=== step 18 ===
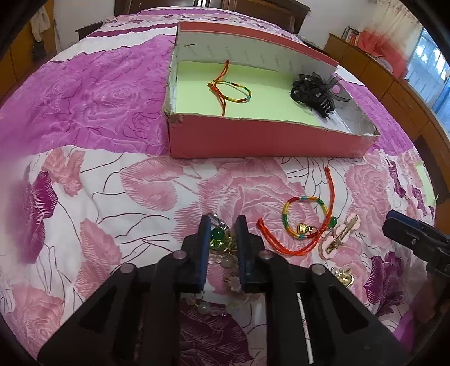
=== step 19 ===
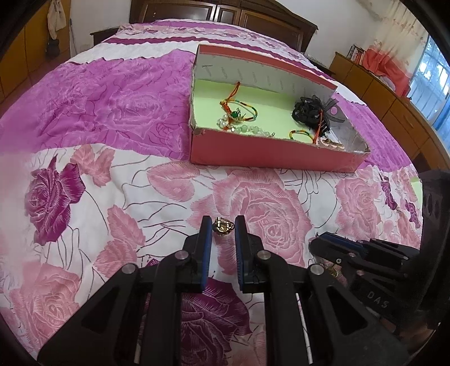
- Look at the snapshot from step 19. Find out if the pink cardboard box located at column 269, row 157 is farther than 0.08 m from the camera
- Yes
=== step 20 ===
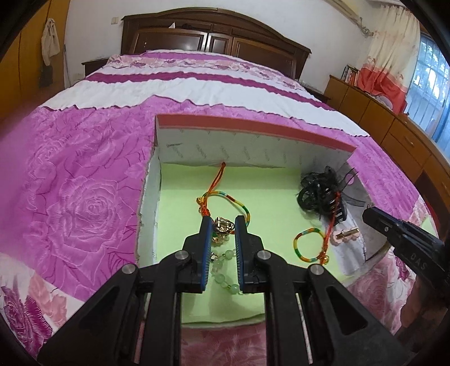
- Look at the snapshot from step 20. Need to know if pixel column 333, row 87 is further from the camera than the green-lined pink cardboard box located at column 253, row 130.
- Yes
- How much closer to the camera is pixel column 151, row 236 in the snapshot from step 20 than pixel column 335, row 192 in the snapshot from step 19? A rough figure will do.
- 0.06 m
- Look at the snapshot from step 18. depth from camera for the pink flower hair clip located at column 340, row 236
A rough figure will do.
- 0.13 m
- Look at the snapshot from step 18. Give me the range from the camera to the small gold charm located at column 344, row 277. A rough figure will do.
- 0.10 m
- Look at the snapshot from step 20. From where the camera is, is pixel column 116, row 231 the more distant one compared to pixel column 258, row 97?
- No
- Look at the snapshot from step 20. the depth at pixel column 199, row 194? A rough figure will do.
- 0.19 m
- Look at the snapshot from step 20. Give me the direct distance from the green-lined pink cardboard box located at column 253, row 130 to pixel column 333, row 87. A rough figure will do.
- 2.31 m
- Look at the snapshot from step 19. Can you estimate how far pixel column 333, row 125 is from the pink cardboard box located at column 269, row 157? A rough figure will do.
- 0.23 m
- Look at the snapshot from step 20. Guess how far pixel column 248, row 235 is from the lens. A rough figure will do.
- 0.10 m
